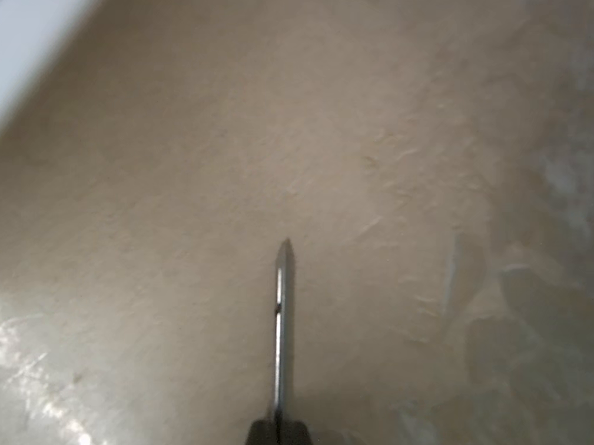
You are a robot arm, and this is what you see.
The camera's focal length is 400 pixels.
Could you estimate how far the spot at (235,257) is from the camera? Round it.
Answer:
Depth: 9 centimetres.
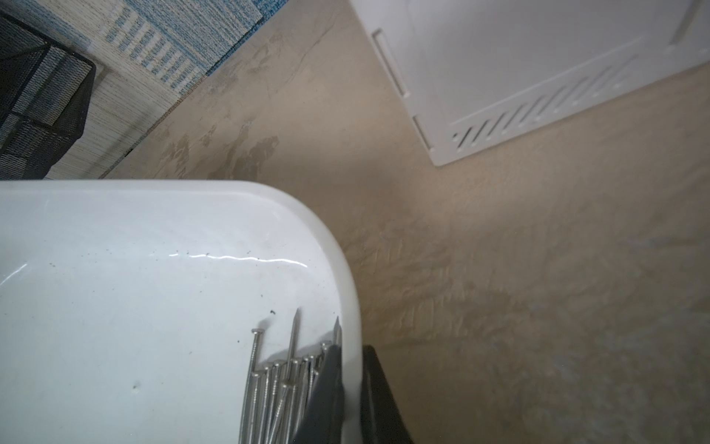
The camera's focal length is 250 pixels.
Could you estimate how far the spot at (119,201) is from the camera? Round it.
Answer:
Depth: 13 centimetres.
